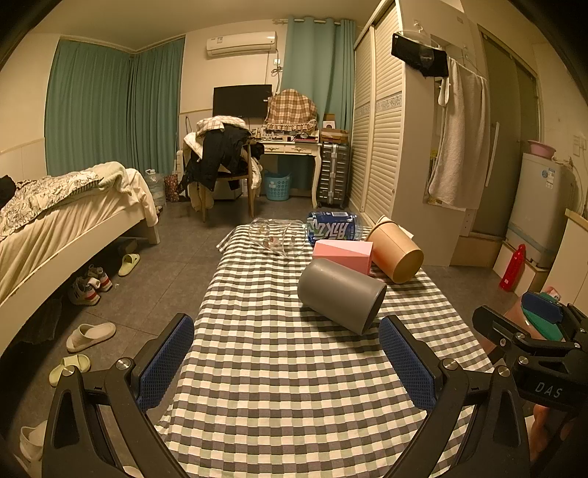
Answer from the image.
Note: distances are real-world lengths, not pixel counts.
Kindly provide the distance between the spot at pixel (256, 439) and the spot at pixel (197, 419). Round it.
0.06 m
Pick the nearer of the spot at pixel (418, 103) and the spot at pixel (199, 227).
the spot at pixel (418, 103)
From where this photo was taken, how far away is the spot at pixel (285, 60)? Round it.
2.02 m
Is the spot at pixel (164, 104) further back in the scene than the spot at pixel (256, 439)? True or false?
true
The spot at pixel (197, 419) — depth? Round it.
0.16 m
